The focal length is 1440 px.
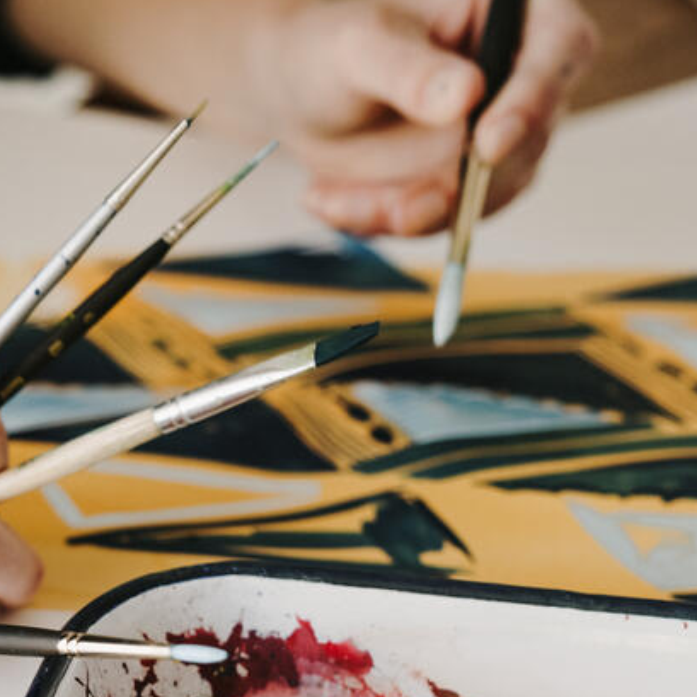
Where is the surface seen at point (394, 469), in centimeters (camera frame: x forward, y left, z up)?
(61, -2, -5)

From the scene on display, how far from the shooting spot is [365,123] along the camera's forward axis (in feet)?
2.71

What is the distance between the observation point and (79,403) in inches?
25.9

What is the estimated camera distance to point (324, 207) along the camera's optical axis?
0.78 meters

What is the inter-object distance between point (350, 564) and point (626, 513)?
0.12 m

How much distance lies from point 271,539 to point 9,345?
204 millimetres

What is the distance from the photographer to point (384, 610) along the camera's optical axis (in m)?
0.46

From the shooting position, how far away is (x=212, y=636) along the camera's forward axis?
47cm

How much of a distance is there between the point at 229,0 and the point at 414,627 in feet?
1.89

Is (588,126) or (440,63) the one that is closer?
(440,63)

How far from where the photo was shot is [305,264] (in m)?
0.78

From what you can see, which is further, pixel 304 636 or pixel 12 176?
pixel 12 176

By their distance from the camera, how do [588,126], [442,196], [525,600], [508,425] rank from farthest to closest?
[588,126], [442,196], [508,425], [525,600]

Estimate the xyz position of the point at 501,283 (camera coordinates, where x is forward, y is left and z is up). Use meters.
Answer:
(0.76, -0.08, 0.03)

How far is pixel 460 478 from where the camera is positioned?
0.61 metres

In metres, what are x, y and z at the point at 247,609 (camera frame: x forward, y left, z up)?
(0.47, 0.03, -0.09)

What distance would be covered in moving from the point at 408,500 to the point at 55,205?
323 millimetres

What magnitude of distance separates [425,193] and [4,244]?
0.74ft

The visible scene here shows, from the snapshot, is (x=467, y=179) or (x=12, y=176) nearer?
(x=467, y=179)

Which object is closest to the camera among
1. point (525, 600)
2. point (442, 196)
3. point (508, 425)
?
point (525, 600)

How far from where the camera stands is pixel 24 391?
0.67 metres

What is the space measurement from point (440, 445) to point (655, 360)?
5.1 inches

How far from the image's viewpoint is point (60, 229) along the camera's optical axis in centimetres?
79
